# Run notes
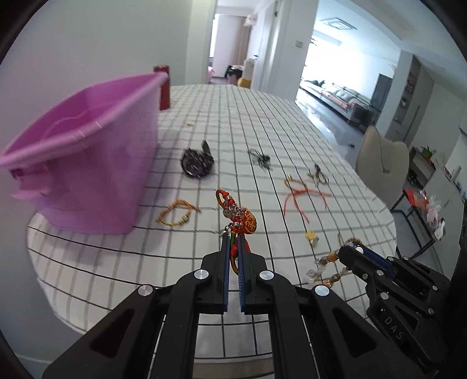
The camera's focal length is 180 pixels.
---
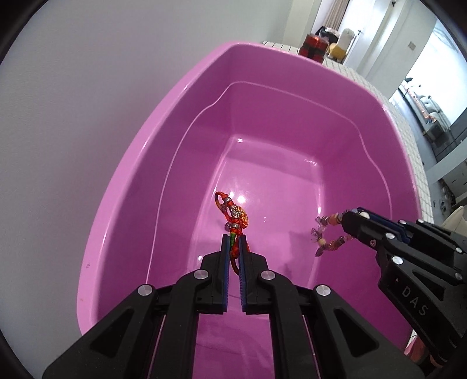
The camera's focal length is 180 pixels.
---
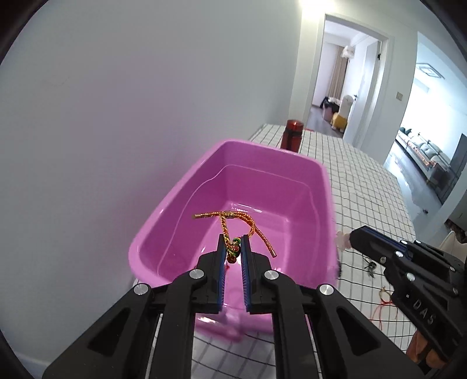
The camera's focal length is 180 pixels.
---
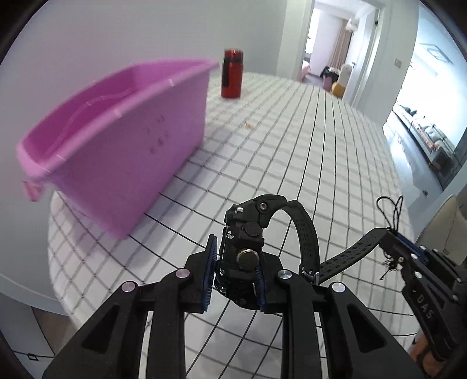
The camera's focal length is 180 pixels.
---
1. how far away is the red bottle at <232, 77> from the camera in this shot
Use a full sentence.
The image puts the red bottle at <232, 77> at a depth of 505 mm.
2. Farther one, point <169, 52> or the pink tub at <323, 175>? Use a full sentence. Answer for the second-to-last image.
Out of point <169, 52> and the pink tub at <323, 175>, the one further from the camera is the pink tub at <323, 175>.
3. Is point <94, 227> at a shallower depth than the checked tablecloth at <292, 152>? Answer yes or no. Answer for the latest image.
Yes.
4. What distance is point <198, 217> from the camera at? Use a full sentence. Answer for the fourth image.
The distance from the camera to point <198, 217> is 280 mm.
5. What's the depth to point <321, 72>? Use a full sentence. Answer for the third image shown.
The range from the camera to point <321, 72> is 3962 mm.
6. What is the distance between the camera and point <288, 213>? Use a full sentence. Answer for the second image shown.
The camera is separated from point <288, 213> by 282 mm.
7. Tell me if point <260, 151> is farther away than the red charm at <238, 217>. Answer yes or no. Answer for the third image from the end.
Yes.
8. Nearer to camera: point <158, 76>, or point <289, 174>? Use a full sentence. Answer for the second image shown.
Measured from the camera, the closer of point <158, 76> and point <289, 174> is point <158, 76>.
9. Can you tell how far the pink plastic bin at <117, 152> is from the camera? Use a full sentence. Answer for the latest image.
The range from the camera to the pink plastic bin at <117, 152> is 158 mm.
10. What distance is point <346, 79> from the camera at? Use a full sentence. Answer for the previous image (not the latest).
From the look of it, point <346, 79> is 3515 mm from the camera.
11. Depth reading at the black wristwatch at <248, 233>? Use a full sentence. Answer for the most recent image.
The estimated depth of the black wristwatch at <248, 233> from the camera is 89 mm.
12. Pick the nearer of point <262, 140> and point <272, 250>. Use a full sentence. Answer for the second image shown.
Between point <262, 140> and point <272, 250>, the one more in the foreground is point <272, 250>.
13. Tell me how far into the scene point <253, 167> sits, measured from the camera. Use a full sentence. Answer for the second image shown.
The scene depth at point <253, 167> is 309 mm.
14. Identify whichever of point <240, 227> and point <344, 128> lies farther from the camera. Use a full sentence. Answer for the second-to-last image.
Of point <240, 227> and point <344, 128>, the one sitting further away is point <344, 128>.
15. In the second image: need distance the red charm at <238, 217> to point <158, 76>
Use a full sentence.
The 3D distance between the red charm at <238, 217> and point <158, 76> comes to 197 mm.
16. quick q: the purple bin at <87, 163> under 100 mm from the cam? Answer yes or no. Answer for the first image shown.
No.
